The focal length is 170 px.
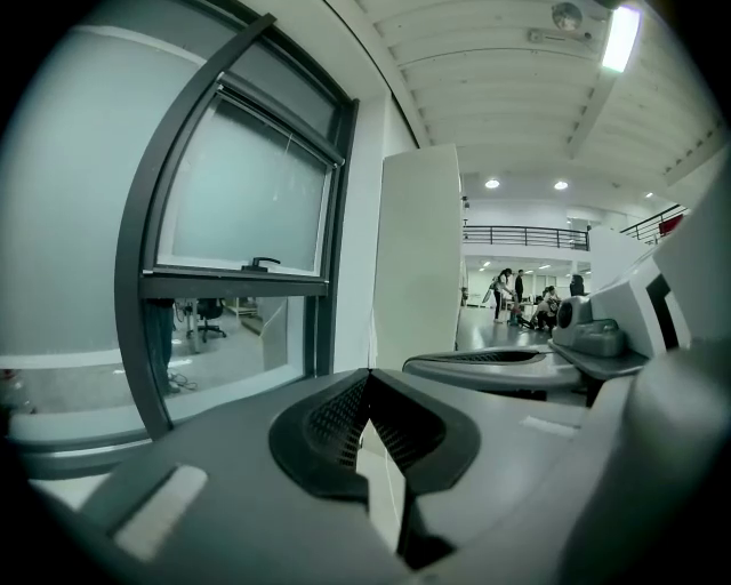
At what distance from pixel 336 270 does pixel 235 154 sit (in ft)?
3.73

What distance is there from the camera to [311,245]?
4.540 feet

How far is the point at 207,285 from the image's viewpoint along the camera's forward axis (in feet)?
2.46

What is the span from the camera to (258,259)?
1027 mm

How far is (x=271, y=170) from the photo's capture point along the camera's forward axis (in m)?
1.00

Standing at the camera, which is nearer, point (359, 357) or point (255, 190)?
point (255, 190)

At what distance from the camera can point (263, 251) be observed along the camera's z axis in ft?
3.44

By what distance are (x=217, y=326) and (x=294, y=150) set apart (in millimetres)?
1420

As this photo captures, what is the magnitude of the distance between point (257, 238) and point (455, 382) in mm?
1258

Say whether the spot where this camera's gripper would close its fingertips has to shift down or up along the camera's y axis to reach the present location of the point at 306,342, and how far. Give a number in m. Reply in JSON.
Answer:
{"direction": "down", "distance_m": 0.453}

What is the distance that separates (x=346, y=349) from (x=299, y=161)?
1.66 m

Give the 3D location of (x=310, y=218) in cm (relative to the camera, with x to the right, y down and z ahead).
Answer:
(-47.3, -57.1, 134.0)

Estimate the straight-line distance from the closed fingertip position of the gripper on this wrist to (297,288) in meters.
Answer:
1.27

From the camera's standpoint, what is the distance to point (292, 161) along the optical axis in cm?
112.2

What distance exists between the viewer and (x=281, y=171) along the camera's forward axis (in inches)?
41.94

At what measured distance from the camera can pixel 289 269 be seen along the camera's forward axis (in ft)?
4.05

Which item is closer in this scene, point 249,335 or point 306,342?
point 249,335

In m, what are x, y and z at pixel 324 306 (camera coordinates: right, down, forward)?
(-0.369, 0.167, 1.476)

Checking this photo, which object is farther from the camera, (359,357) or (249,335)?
(359,357)

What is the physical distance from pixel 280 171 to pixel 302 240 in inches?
21.66

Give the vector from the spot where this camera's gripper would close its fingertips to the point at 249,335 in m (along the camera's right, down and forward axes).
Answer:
(-0.866, 0.295, 0.988)

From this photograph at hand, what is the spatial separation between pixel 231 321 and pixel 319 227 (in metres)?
1.00

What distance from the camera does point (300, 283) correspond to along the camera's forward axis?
1284 mm

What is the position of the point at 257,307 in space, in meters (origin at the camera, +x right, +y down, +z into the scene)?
(-0.800, 0.148, 1.136)
